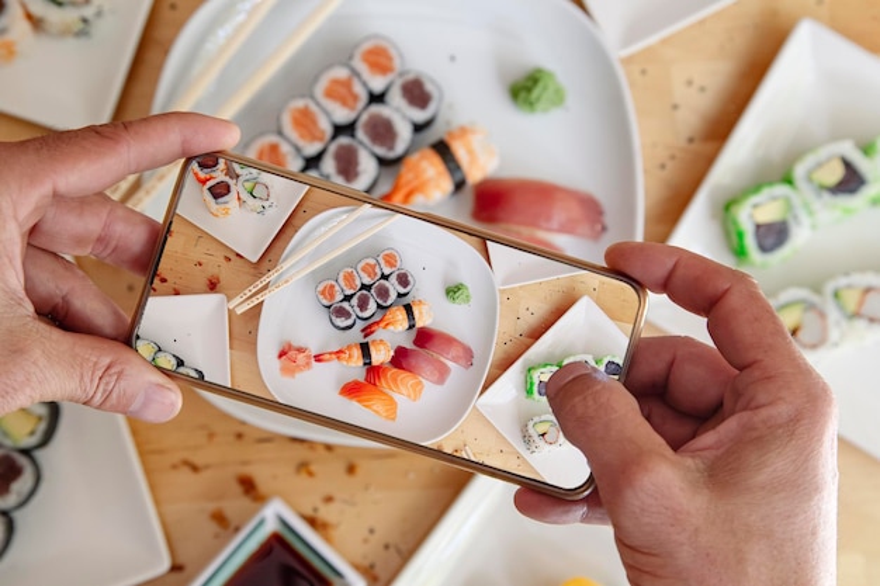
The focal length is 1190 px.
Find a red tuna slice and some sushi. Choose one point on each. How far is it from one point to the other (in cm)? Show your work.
Red tuna slice: pixel (539, 207), depth ~ 56.8 cm
Sushi: pixel (444, 167), depth ~ 55.9 cm
Gap in the image plane ~ 4.8 cm
Depth gap = 56.8 - 55.9 = 0.9 cm
Total distance = sqrt(gap in the image plane**2 + depth gap**2) = sqrt(4.8**2 + 0.9**2) = 4.9 cm
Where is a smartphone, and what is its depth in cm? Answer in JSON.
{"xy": [380, 318], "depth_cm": 42.1}
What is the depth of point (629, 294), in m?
0.426
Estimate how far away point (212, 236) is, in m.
0.423
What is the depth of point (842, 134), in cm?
58.2
